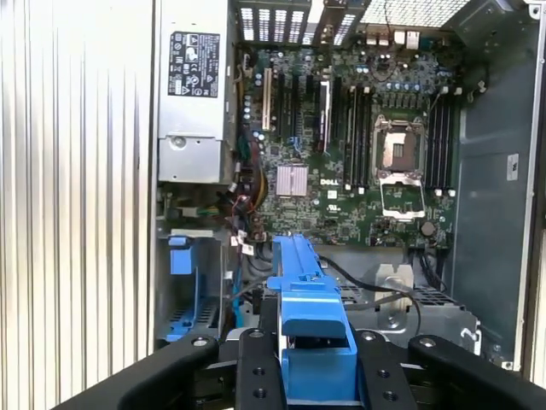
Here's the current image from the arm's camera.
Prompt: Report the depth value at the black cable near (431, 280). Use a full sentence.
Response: Judging by eye, the black cable near (431, 280) is 53.4cm from the camera.

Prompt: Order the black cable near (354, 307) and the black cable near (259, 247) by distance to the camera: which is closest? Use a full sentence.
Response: The black cable near (354, 307) and the black cable near (259, 247) differ in depth, and the closer of them is the black cable near (354, 307).

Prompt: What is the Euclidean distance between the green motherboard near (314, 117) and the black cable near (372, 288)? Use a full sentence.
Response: A straight line from the green motherboard near (314, 117) to the black cable near (372, 288) would be 25.4cm long.

